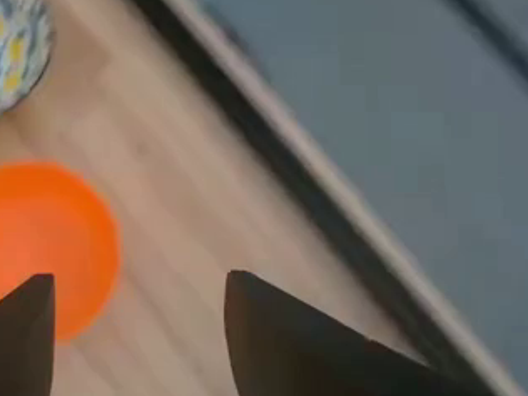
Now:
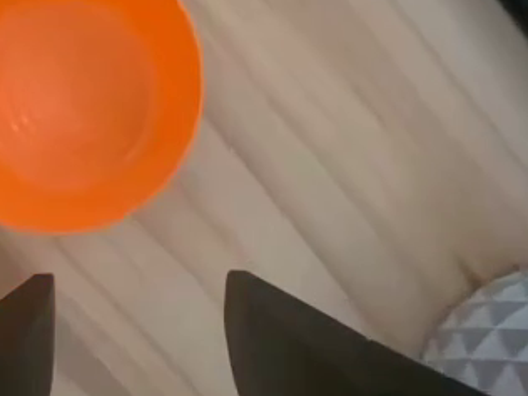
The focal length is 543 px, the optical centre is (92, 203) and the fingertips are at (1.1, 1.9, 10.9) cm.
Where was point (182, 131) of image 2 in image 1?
[108, 277]
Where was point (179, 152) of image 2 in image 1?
[106, 290]
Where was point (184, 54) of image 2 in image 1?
[106, 230]
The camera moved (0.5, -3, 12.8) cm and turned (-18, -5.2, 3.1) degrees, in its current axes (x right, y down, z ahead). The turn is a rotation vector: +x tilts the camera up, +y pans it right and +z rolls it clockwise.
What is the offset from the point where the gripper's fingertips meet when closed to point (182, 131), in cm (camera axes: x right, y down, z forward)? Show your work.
Same point in image 1: (108, 277)
Lens distortion: small, but the parallax is too slight for a reliable depth
Depth ~ 22.0 cm
Right of the camera = (x - centre x) * depth / focal length = (182 - 92) * 22.0 / 543 = 3.6 cm
Down from the camera = (y - centre y) * depth / focal length = (131 - 203) * 22.0 / 543 = -2.9 cm
From the fingertips = (right, down, depth) - fingertips = (3.6, -2.9, 22.0) - (1.1, 1.9, 10.9) = (2.5, -4.8, 11.1) cm
Between the fingers? no
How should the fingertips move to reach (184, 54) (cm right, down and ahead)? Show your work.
Same point in image 1: (106, 230)
Lens distortion: small, but the parallax is too slight for a reliable depth
Depth ~ 21.9 cm
Right of the camera = (x - centre x) * depth / focal length = (184 - 92) * 21.9 / 543 = 3.7 cm
Down from the camera = (y - centre y) * depth / focal length = (54 - 203) * 21.9 / 543 = -6.0 cm
From the fingertips = (right, down, depth) - fingertips = (3.7, -6.0, 21.9) - (1.1, 1.9, 10.9) = (2.6, -7.9, 11.0) cm
Between the fingers? no
